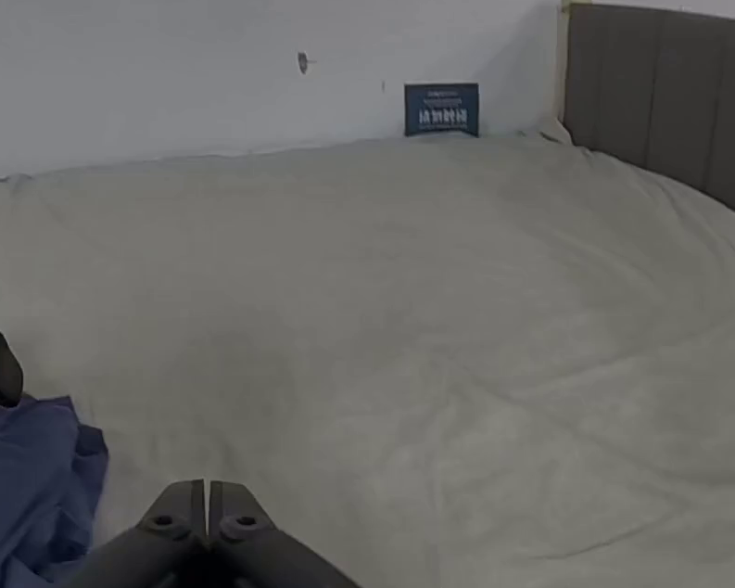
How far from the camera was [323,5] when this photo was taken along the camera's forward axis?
98.8cm

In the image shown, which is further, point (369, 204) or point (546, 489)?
point (369, 204)

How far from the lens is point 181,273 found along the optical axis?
1.866 ft

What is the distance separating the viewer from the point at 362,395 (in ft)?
1.360

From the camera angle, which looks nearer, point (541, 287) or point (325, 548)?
point (325, 548)

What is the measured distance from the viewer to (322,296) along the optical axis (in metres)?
0.534

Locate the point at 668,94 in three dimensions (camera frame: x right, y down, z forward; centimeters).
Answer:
(50.9, -30.0, 74.7)

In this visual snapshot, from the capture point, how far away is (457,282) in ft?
1.840

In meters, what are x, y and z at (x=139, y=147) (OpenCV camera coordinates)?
(-0.490, -0.325, 1.045)

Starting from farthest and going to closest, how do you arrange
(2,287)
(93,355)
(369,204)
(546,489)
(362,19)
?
(362,19) → (369,204) → (2,287) → (93,355) → (546,489)

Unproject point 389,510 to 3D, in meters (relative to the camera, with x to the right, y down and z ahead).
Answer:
(0.020, 0.138, 0.325)

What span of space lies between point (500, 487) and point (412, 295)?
0.239 m

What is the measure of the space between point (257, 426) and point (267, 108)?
858 millimetres

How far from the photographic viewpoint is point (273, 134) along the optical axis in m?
1.099

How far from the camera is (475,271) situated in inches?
22.82

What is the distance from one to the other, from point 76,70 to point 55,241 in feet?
1.768

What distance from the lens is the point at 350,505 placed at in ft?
1.068

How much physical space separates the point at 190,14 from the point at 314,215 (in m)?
0.585

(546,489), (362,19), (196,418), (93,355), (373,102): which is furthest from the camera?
(373,102)

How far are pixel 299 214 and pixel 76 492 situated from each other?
50.4 centimetres

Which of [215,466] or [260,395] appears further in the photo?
[260,395]

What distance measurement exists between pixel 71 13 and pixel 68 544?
105.8 centimetres

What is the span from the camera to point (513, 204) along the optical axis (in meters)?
0.745
